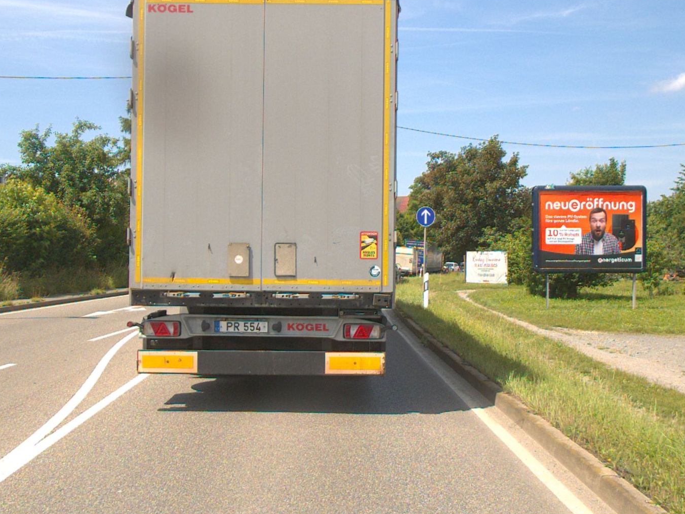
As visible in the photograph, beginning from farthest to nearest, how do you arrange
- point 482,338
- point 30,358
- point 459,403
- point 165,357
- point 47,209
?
point 47,209, point 482,338, point 30,358, point 459,403, point 165,357

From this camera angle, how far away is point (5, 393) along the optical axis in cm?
866

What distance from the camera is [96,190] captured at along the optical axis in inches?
1242

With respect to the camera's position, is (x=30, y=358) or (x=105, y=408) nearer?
(x=105, y=408)

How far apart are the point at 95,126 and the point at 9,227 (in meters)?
10.8

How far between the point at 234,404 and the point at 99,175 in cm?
2634

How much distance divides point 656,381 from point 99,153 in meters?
25.0

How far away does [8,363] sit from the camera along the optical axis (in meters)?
10.9

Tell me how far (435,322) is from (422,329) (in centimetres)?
108

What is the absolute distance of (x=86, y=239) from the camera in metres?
28.7

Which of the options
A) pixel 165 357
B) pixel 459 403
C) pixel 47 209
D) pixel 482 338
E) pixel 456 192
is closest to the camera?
pixel 165 357

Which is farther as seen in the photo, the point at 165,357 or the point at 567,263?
the point at 567,263

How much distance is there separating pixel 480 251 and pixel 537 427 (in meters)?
41.2

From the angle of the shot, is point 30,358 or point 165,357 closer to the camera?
point 165,357

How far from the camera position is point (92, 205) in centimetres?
3114

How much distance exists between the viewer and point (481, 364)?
10.3 meters

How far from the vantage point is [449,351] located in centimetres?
1217

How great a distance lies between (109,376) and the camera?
32.8 ft

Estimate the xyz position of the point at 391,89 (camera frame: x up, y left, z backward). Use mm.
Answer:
(1508, -456, -7727)

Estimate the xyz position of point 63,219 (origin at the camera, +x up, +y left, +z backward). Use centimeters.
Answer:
(122, 945, -2741)

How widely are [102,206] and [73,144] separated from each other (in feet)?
12.5

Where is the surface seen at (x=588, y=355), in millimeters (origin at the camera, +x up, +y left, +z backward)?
(-1761, -4607, -15526)

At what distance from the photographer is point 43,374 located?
998 centimetres
